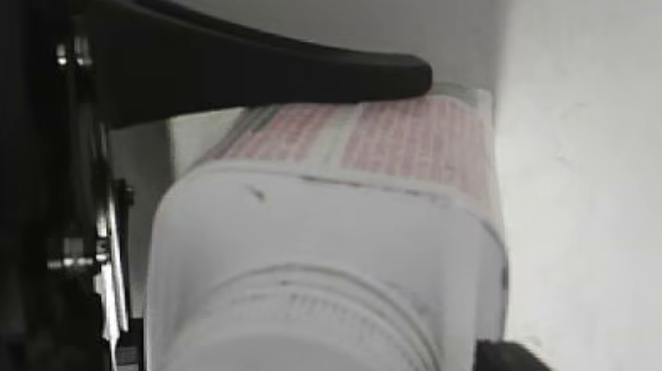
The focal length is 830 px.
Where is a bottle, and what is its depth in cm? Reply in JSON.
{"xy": [328, 280], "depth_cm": 11.5}
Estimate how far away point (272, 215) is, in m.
0.125
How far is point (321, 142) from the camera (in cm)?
14.1
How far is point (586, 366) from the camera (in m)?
0.229
